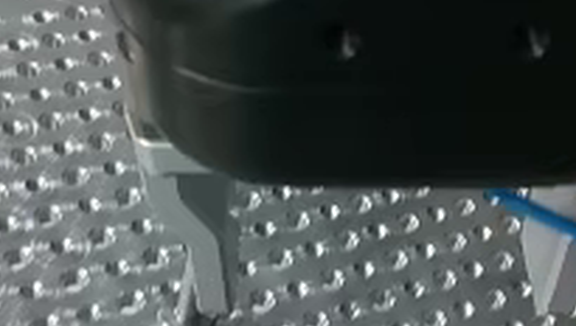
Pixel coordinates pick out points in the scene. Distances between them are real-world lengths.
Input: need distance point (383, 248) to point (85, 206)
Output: 11.0 cm
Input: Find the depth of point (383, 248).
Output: 32.1 cm
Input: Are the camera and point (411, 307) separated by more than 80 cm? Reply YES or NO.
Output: NO
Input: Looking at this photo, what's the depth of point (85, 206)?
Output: 31.0 cm
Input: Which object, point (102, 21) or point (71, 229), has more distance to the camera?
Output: Point (102, 21)
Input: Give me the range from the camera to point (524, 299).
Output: 31.8 cm
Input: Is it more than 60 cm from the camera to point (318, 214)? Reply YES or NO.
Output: NO
